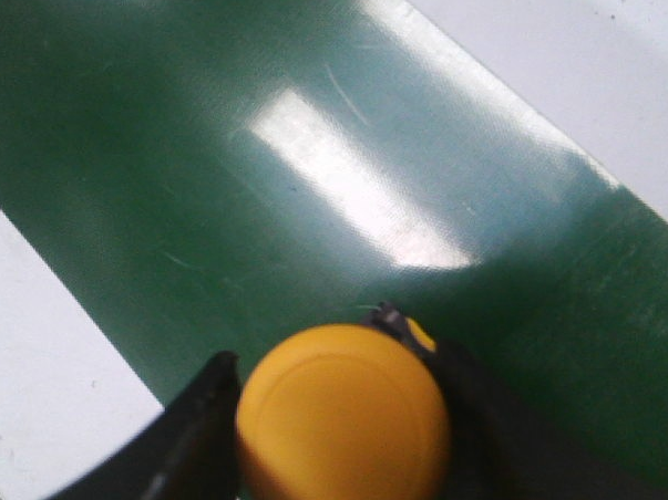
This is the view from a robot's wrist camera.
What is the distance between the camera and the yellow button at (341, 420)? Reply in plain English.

Maybe 9.4 centimetres.

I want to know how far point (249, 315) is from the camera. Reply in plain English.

Somewhere near 17.8 centimetres.

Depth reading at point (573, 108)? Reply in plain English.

Point (573, 108) sits about 23.0 centimetres away.

